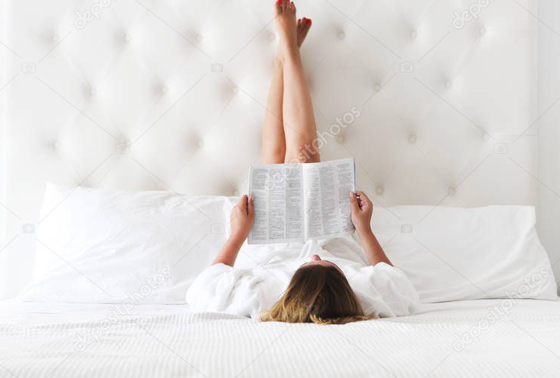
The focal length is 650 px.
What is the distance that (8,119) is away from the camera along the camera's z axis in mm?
2211

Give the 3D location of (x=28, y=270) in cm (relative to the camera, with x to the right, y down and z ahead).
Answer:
(-87, 28, 221)

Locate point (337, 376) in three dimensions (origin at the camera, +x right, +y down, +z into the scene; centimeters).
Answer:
(10, 31, 108)

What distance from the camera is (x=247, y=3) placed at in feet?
7.44

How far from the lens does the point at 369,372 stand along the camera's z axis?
110 cm

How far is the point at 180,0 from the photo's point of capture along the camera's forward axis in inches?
88.8

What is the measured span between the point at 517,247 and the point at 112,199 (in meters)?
1.30

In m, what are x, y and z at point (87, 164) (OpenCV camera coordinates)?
(-0.67, -0.08, 2.23)

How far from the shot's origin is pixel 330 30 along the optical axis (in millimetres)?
2286

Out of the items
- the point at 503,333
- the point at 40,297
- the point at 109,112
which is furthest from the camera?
the point at 109,112

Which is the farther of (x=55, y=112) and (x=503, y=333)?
(x=55, y=112)

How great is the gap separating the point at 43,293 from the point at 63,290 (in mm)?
61

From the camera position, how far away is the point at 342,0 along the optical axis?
228cm

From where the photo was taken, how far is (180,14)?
7.41ft

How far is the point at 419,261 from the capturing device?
6.56 ft

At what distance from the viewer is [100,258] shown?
6.39 feet

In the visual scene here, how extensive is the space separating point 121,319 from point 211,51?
3.58 ft

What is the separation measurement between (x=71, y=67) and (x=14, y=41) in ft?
0.70

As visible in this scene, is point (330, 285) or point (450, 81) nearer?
point (330, 285)

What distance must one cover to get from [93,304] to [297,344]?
833 mm

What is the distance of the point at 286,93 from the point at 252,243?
1.81 ft

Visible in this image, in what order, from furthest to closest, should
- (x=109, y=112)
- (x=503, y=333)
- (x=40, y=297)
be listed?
(x=109, y=112), (x=40, y=297), (x=503, y=333)
